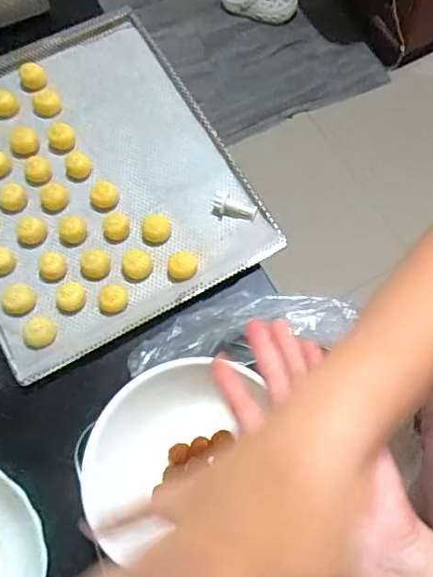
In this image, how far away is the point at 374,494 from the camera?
0.881ft

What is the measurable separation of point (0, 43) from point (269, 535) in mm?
719

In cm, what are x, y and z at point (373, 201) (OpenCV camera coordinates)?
(57.4, -31.6, 184.0)

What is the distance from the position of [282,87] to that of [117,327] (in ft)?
4.613

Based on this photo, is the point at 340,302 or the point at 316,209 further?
the point at 316,209

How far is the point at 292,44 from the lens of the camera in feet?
5.842

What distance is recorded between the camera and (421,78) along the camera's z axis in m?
1.686

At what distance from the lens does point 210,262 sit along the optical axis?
0.583m

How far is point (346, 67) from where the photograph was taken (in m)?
1.704

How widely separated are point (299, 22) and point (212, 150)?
1435 millimetres

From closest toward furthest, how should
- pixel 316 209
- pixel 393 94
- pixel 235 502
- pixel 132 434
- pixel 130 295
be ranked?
pixel 235 502
pixel 132 434
pixel 130 295
pixel 393 94
pixel 316 209

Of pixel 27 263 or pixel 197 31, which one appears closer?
pixel 27 263

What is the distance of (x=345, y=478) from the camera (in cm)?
24.2

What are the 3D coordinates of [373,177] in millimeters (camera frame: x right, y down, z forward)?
(566, -397, 1815)

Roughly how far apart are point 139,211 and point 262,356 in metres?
0.329

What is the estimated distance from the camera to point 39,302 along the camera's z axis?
1.905 ft

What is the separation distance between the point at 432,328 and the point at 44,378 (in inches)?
15.51

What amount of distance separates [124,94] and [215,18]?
157.4 centimetres

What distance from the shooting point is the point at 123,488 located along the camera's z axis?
0.466 m

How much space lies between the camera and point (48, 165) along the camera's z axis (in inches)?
25.20

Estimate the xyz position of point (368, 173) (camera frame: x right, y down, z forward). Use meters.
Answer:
(0.543, -0.408, 1.808)

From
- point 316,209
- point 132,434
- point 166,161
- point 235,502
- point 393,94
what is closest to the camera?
point 235,502

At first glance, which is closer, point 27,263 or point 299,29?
point 27,263
